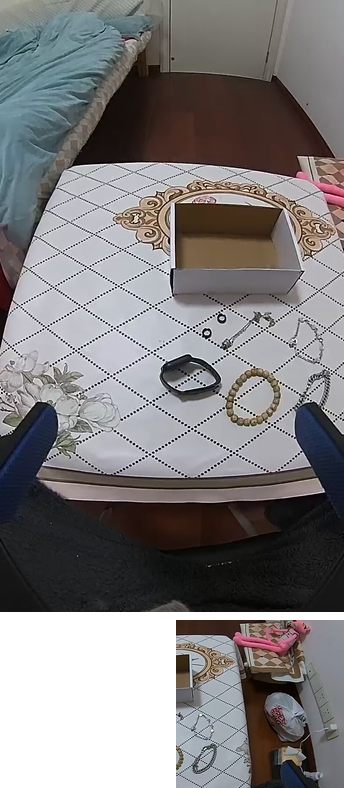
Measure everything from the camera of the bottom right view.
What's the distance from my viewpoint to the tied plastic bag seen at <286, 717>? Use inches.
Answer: Around 31.2 in.
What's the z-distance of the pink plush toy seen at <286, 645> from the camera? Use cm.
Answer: Around 83.8 cm.
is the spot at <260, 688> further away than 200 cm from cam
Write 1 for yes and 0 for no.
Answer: 0
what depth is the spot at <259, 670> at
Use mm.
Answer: Around 856 mm.
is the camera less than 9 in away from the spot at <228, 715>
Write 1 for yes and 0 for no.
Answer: 0
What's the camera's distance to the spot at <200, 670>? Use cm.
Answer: Around 45.2 cm.
